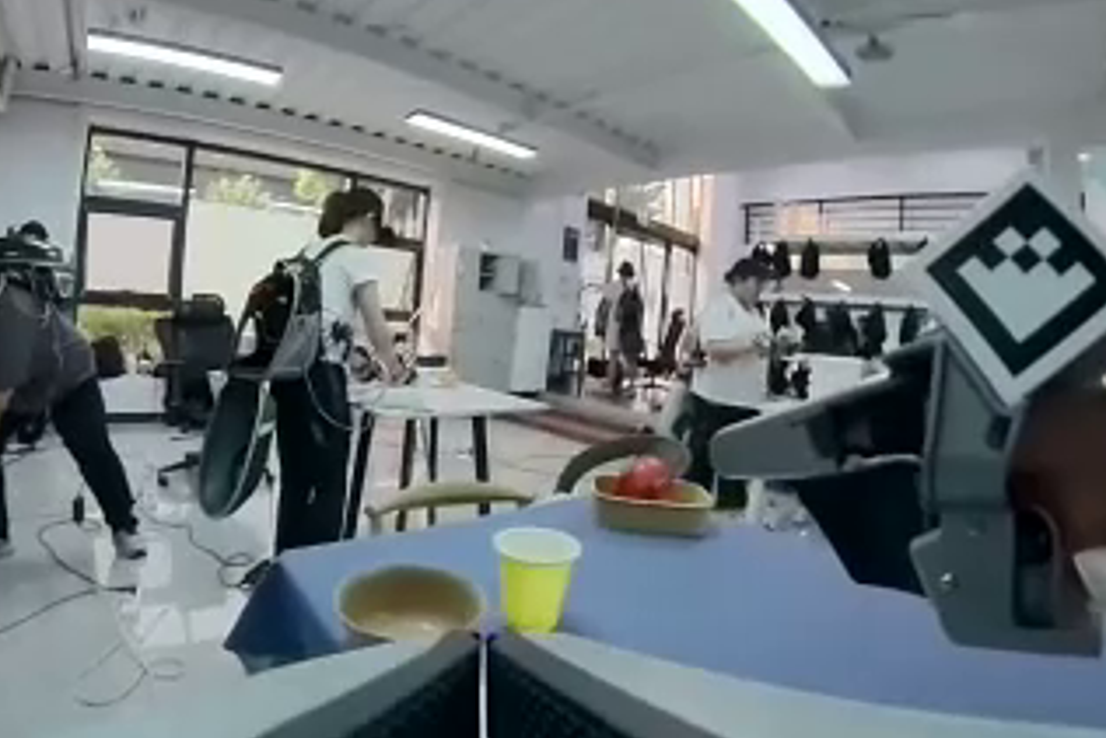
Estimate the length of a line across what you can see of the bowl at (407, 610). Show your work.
Real size ≈ 12.0 cm
Edges: (337, 603), (484, 603)
Apparent size = 484 − 337 = 147 px
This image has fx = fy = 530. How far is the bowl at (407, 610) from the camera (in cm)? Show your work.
Distance from the camera = focal length × real size ÷ apparent size = 530 × 12.0 ÷ 147 = 43.3 cm
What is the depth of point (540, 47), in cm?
316.3
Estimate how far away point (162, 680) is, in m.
1.260
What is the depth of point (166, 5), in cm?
230.1
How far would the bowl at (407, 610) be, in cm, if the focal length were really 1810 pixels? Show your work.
Distance from the camera = focal length × real size ÷ apparent size = 1810 × 12.0 ÷ 147 = 147.8 cm
